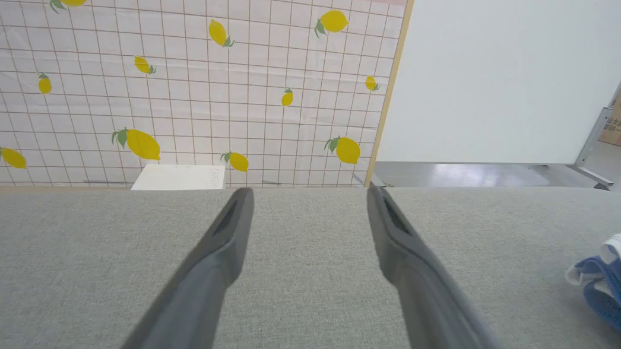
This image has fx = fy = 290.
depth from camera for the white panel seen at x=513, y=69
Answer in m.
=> 1.102 m
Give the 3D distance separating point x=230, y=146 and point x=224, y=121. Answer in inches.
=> 3.0 in
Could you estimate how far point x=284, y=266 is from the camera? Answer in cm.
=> 25.2 cm
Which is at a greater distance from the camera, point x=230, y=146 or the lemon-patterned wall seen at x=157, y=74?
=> point x=230, y=146
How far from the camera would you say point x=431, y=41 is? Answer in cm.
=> 98.5 cm
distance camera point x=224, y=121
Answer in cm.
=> 80.3 cm
